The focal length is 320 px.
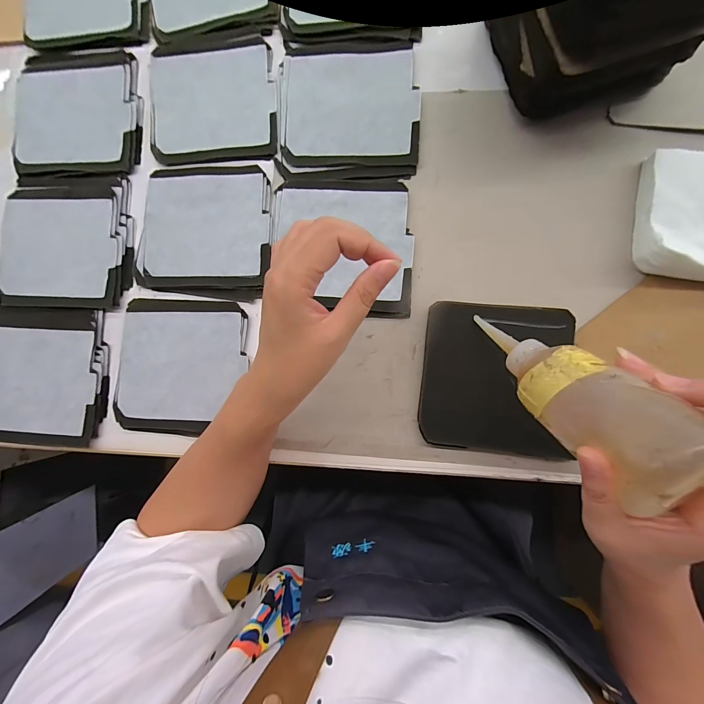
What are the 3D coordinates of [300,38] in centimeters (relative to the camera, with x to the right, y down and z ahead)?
(-5.5, -33.2, 33.7)

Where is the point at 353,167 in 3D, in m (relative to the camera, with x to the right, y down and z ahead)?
(0.002, -0.187, 0.321)

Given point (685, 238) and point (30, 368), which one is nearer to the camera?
point (685, 238)

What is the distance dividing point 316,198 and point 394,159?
8.7 centimetres

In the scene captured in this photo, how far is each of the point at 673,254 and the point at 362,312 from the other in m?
0.271

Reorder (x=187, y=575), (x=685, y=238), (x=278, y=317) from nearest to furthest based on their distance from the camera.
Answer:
(x=278, y=317), (x=187, y=575), (x=685, y=238)

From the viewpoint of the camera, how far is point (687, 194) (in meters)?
0.268

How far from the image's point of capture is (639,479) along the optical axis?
152 millimetres

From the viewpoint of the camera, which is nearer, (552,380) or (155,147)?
(552,380)

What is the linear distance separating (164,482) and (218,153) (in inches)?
13.27

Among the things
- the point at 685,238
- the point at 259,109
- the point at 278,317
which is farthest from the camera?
the point at 259,109

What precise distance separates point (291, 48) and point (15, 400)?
0.472 meters

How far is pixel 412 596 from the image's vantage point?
232 millimetres

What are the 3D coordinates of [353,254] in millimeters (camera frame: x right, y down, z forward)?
(1, -60, 196)

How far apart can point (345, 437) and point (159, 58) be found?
1.486 feet

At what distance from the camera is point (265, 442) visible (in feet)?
0.821

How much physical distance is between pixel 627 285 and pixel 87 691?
46.5 centimetres

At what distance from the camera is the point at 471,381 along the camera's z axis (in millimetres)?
293

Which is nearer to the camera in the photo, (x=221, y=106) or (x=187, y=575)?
(x=187, y=575)

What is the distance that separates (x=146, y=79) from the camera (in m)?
0.349

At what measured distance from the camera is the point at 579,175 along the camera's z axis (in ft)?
0.984

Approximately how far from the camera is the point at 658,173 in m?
0.275

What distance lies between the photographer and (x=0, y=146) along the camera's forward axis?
370 millimetres
